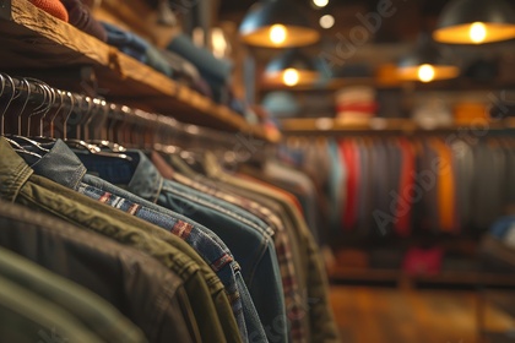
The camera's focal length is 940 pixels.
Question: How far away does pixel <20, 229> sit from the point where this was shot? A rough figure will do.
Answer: 51 inches.

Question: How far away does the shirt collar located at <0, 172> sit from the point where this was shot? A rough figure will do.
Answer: 54 inches.

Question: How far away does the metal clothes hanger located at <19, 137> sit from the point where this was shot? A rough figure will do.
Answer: 60 inches.

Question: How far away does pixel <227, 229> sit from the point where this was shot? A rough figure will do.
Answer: 67 inches.

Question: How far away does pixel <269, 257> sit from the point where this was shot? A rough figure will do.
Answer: 68 inches.

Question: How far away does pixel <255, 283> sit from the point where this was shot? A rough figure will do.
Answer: 68 inches.

